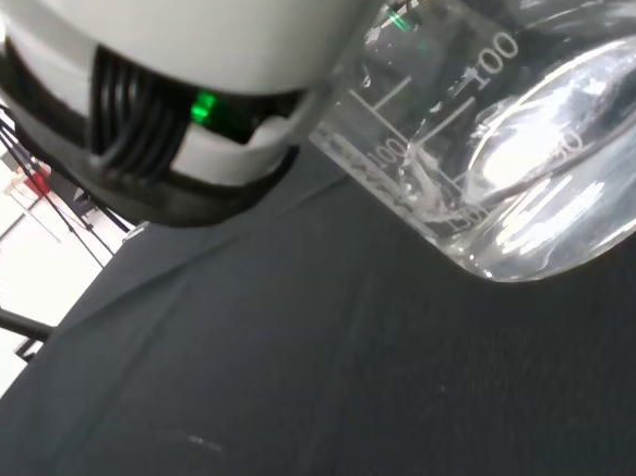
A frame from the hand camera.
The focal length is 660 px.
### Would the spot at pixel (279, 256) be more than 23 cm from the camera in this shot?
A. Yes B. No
A

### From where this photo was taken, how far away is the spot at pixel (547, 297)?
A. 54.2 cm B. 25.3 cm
B

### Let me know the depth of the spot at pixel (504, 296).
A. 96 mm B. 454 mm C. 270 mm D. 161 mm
C

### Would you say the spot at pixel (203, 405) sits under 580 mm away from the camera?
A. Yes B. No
A

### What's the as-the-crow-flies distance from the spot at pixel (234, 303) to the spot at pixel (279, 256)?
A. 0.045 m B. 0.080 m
A

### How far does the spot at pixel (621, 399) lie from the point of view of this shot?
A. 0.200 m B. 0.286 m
A

